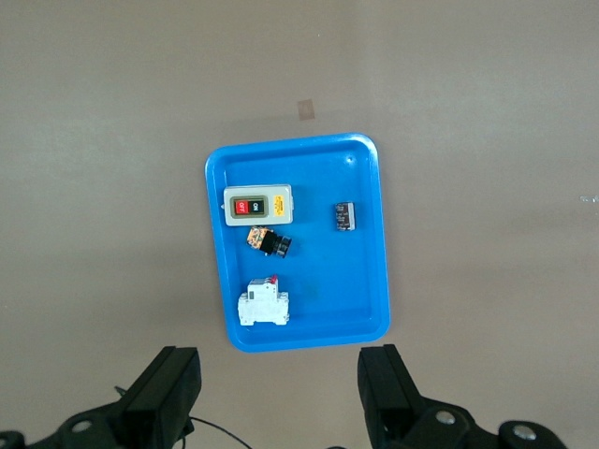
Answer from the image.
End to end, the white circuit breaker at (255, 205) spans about 10.3 cm.
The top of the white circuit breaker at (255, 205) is 5.5 cm above the table.
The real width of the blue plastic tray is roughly 26.0 cm.
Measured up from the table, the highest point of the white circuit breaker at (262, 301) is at 3.8 cm.
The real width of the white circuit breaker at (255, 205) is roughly 5.7 cm.
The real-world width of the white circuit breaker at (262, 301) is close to 7.6 cm.
